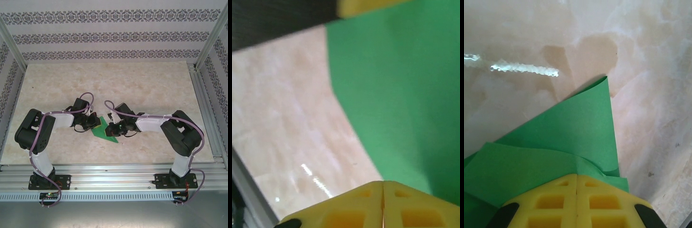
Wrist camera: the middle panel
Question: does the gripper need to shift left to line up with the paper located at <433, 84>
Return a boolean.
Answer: false

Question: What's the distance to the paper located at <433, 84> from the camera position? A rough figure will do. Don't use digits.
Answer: four inches

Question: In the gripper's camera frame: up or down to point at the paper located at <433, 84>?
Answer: up

